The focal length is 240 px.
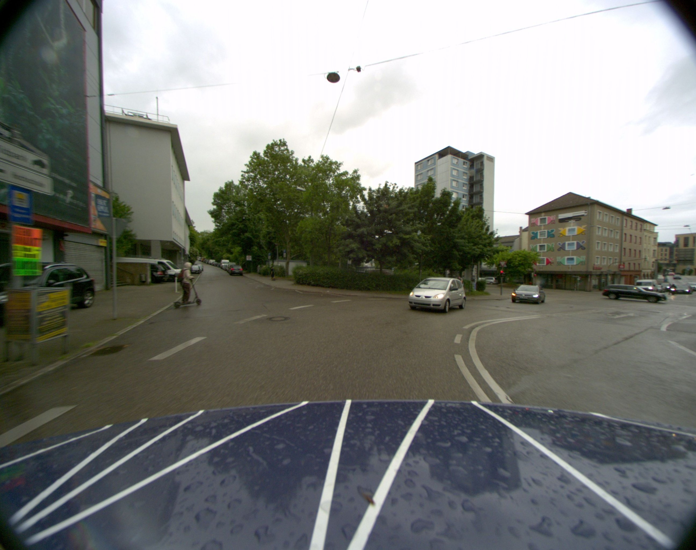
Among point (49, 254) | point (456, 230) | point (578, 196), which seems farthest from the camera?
point (578, 196)

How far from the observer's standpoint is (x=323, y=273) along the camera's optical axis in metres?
19.9

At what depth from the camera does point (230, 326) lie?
7.72m

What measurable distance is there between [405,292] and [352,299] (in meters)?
7.26

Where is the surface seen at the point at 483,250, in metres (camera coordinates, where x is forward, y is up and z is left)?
(22.37, 2.50, -12.26)

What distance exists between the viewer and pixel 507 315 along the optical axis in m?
11.5

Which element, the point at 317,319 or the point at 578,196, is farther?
the point at 578,196

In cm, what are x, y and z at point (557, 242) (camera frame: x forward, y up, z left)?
(4822, 700, -4099)

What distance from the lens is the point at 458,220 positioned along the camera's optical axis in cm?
2203

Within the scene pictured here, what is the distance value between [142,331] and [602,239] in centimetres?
6587

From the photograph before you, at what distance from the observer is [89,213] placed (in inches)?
482

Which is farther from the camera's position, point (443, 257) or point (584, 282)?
point (584, 282)

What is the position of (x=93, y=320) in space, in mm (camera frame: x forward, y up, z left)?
(8155, -1424, 8547)

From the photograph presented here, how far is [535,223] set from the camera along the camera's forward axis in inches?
2025

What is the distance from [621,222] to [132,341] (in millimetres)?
77253

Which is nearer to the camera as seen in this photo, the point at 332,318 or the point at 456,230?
the point at 332,318

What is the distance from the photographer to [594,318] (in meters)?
12.0

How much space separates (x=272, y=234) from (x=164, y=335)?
111 ft

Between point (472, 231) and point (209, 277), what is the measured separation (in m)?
33.4

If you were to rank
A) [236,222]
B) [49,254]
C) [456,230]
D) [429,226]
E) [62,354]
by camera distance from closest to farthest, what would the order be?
1. [62,354]
2. [49,254]
3. [429,226]
4. [456,230]
5. [236,222]

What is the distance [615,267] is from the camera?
49745 millimetres

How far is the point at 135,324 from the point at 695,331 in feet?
69.3

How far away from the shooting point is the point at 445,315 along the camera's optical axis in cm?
1067
